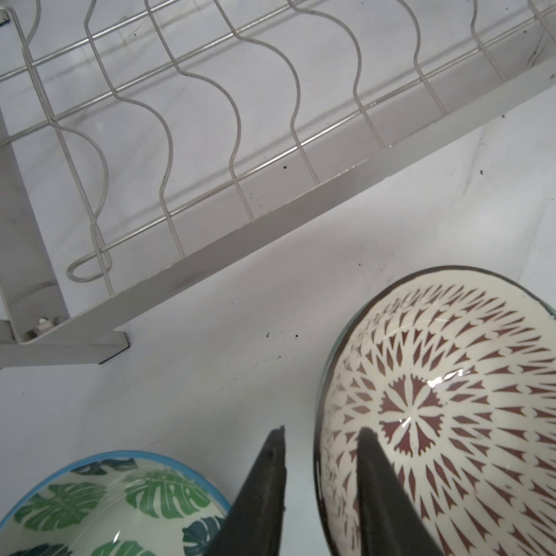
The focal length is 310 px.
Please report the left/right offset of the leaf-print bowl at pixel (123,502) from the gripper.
left: 99 mm
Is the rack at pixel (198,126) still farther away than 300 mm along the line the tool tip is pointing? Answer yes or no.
no
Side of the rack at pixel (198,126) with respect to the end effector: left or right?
left
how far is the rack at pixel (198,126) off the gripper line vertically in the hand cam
up: 75 mm
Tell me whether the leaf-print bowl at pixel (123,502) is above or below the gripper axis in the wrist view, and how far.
down: 81 mm
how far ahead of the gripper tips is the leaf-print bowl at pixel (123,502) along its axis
31 mm
